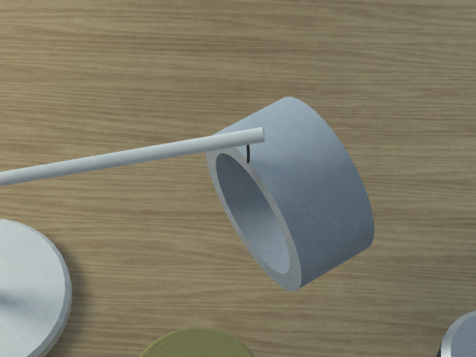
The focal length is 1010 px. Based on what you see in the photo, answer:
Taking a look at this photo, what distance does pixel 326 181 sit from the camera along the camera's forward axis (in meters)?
0.524

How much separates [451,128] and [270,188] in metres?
0.258

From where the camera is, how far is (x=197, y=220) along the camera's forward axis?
2.269 feet

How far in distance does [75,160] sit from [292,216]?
116 mm

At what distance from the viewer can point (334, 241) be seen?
1.752 feet

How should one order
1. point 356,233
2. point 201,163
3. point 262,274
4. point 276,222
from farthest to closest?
point 201,163
point 262,274
point 276,222
point 356,233

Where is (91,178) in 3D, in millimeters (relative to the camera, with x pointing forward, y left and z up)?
(711, 104, 0)

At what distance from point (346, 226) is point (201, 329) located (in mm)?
97

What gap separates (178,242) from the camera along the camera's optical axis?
0.683m

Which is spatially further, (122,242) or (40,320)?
(122,242)

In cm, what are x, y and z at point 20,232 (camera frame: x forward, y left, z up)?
(67.2, 14.5, -3.6)

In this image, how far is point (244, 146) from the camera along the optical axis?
53.0 centimetres

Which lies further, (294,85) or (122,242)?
(294,85)

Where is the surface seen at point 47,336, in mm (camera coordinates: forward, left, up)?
(632, 119, -99)

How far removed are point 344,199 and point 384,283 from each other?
154mm

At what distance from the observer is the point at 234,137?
502 millimetres

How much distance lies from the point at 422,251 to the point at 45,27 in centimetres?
33.9

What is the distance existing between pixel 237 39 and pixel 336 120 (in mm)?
106

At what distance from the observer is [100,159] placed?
1.697ft

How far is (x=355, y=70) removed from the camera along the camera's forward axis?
76.0cm

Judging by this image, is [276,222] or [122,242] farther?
[122,242]

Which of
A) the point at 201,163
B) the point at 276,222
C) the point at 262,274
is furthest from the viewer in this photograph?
the point at 201,163

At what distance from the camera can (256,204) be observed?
60.4cm
